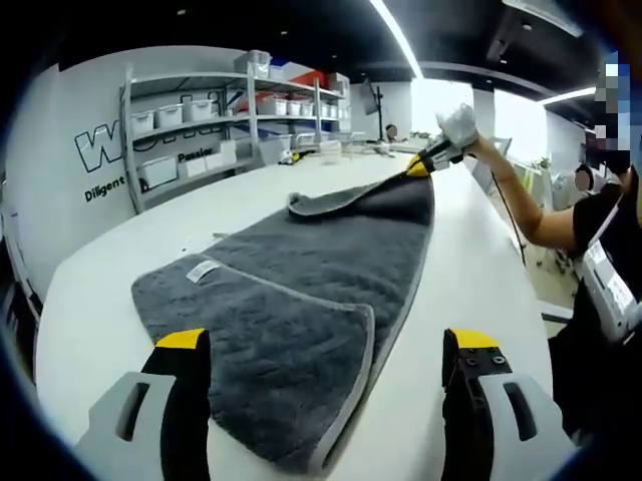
nearer to lens (the white label at (202, 269) / the surface at (428, 155)): The white label at (202, 269)
the surface at (331, 393) camera distance: 13 centimetres
d(the surface at (352, 202), the white label at (202, 269)): 32 centimetres
the surface at (156, 307)/the surface at (391, 109) farther from lens: The surface at (391, 109)
nearest to cam (the surface at (352, 202)|the surface at (451, 128)): The surface at (451, 128)
